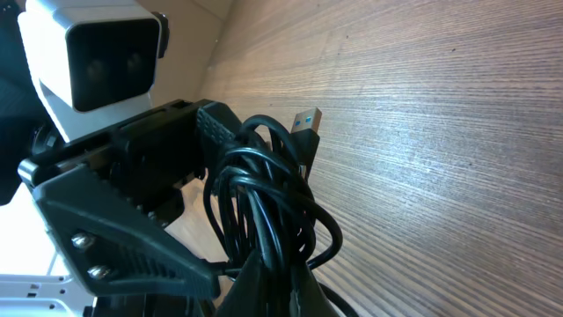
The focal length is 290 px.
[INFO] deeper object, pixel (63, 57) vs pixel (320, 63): Pixel (320, 63).
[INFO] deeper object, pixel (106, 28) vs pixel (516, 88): Pixel (516, 88).
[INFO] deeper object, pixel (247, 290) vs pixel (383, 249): Pixel (383, 249).
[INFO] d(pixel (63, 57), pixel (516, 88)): 11 inches.
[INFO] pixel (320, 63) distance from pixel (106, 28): 13 inches.
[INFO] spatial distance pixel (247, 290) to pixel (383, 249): 8 inches.
